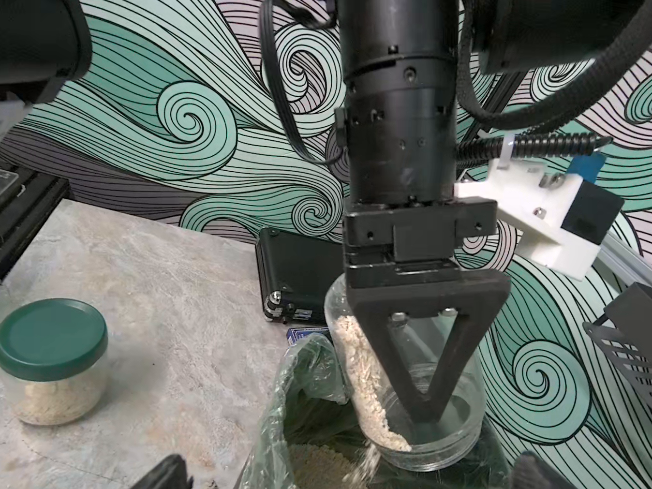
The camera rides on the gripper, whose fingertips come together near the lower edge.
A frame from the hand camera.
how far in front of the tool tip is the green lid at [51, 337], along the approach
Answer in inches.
Approximately 7.6 inches
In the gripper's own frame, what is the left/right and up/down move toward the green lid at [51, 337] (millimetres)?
281 millimetres left and 93 millimetres down
